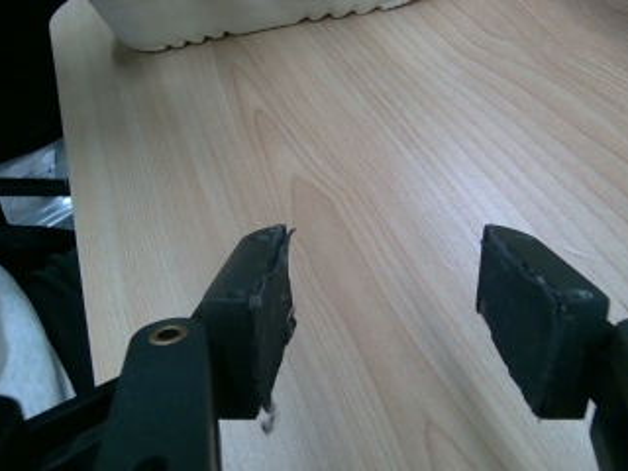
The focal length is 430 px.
> The spot at (352,375) is it farther from camera than the spot at (159,197)? (yes/no)
no
> does the spot at (579,203) exceed 10 cm in distance from the camera
(yes/no)
yes
> How far from the camera would you say the spot at (460,122) is (cm)?
~19.9 cm
> Guess how far the spot at (16,340) is from the lens. Give it in cm.
~22.6 cm
